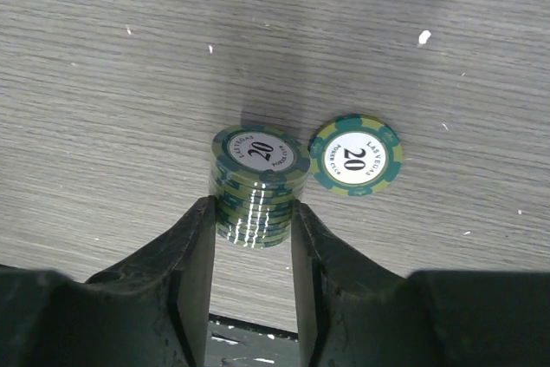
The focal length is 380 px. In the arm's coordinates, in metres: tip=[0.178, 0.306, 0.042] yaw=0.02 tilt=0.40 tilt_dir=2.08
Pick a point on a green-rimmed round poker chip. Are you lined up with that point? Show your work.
Green-rimmed round poker chip: at (357, 155)
Spot straight below the gripper: (253, 210)
Offset right in the picture: about 0.039 m
Offset up in the picture: about 0.013 m
Picture right, in the arm's axes = (cos(yaw), sin(yaw)) = (cos(0.02), sin(0.02)) = (1.000, 0.020)
Picture up, in the arm's axes = (-sin(yaw), cos(yaw)) = (-0.020, 1.000)
Move = offset right * picture right + offset up * picture up = 0.039 * (1.000, 0.020) + 0.013 * (-0.020, 1.000) = (0.039, 0.014) m
New position = tip + move = (0.178, 0.306) + (0.039, 0.014) = (0.217, 0.320) m
Distance to move = sqrt(0.039^2 + 0.014^2) = 0.041 m
Lined up (within 0.02 m)? 0.041 >= 0.02, so no
